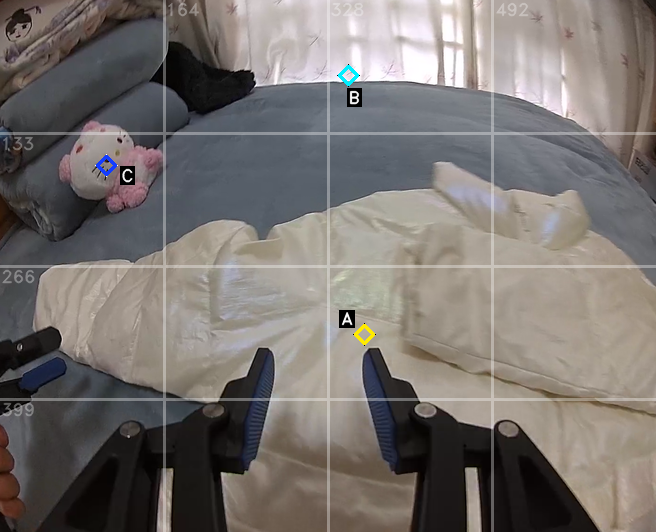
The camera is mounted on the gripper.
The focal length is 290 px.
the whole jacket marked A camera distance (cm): 20.8
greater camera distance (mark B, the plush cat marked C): mark B
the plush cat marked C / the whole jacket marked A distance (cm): 53.5
